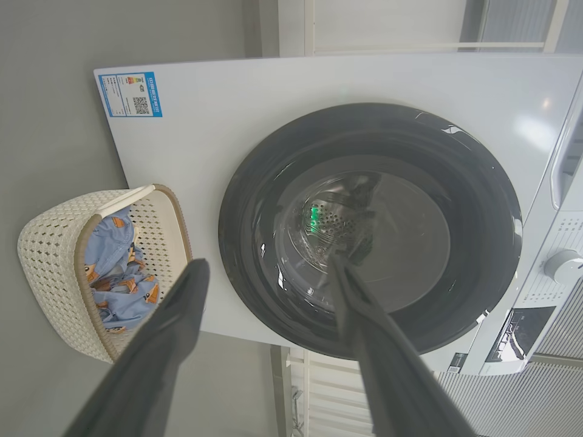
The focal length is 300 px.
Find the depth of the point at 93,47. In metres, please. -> 0.483 m
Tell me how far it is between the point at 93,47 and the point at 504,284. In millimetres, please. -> 770 mm
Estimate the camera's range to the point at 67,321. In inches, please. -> 15.8 in
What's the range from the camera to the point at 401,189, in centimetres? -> 47.3 cm
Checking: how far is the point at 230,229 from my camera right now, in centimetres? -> 51.3 cm
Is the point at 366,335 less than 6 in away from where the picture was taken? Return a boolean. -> True
